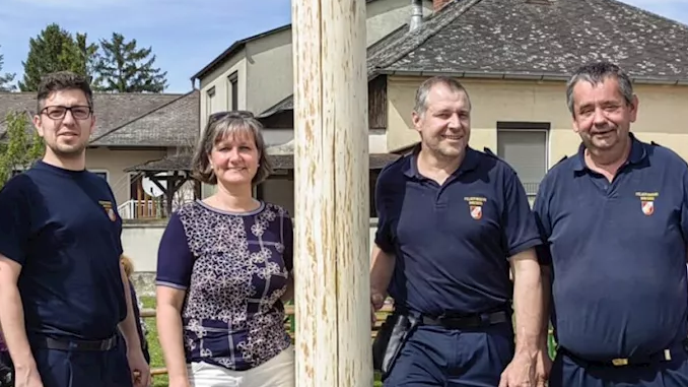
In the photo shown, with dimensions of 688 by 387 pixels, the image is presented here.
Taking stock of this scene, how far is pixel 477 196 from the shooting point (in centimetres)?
409

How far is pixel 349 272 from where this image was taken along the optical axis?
11.6 feet

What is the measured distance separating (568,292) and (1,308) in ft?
6.46

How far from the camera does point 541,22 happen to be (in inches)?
1022

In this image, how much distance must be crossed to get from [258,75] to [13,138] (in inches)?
385

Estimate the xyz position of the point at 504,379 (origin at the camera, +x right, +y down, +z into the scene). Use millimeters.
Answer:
(561, 648, 4007)

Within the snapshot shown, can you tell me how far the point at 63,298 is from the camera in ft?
12.8

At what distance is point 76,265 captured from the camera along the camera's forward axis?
3919 mm

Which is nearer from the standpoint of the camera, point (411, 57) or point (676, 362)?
point (676, 362)

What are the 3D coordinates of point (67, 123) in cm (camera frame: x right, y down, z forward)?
(-97, -25, 400)

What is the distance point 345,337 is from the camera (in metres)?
3.52

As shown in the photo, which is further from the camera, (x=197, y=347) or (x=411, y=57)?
(x=411, y=57)

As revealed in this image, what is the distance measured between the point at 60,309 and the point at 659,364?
2.10m

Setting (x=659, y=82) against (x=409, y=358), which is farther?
(x=659, y=82)

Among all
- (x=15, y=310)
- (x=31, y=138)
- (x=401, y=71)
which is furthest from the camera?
(x=31, y=138)

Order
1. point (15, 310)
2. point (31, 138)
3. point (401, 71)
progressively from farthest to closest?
point (31, 138) → point (401, 71) → point (15, 310)

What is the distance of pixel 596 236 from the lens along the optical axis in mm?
4100

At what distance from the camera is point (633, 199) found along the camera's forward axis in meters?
4.13

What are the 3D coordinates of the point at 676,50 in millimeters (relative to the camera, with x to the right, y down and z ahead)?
(7387, -3182, 25675)

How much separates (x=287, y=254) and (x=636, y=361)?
4.21ft

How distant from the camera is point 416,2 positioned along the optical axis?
105ft

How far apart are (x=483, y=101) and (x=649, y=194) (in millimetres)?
19540

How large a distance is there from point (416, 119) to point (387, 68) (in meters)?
18.8
